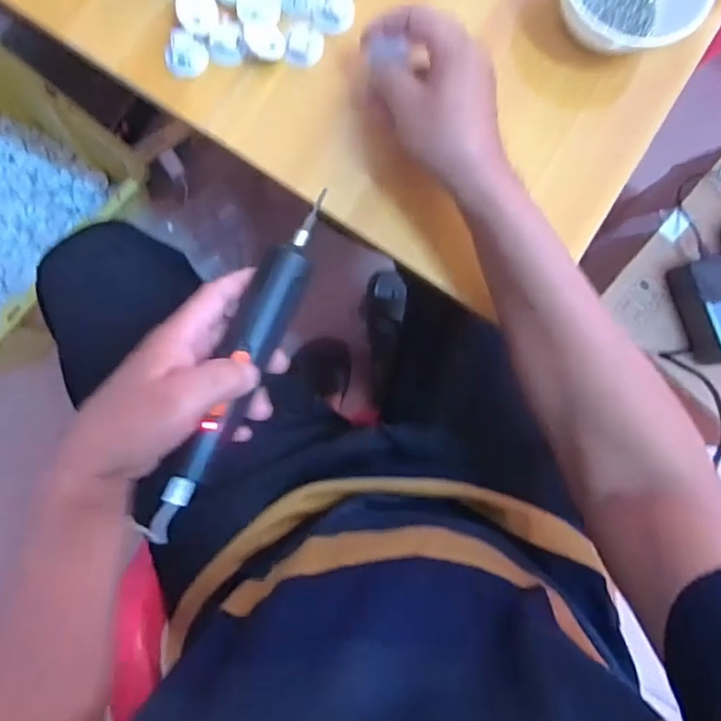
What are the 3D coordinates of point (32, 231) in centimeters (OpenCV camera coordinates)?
(-47.3, -18.8, 75.7)

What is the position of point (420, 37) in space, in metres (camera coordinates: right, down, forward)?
(0.040, -0.217, 0.354)

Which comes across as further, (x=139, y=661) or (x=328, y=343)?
(x=328, y=343)

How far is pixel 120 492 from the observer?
0.336 m

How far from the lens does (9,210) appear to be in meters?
0.764

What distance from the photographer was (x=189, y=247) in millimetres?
779

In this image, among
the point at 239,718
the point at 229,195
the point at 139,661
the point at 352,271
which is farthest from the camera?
the point at 352,271

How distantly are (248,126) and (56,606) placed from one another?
1.129 feet

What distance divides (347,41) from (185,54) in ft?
0.411

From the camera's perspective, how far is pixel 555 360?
0.360 meters

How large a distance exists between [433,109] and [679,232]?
1.729 ft

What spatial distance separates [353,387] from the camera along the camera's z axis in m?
0.900

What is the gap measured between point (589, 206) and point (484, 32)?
0.171m

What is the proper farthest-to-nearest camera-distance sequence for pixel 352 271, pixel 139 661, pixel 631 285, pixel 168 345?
1. pixel 352 271
2. pixel 631 285
3. pixel 139 661
4. pixel 168 345

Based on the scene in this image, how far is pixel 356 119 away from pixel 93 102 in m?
0.587

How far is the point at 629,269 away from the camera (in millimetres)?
731

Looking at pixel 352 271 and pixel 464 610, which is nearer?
pixel 464 610

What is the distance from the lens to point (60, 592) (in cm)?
32.6

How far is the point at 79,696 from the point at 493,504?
310mm

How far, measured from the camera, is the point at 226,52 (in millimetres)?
398

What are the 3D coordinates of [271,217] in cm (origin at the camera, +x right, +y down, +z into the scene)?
(-14.2, -22.9, 85.3)

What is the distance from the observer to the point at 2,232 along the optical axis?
75.9cm

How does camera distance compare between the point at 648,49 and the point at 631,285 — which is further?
the point at 631,285
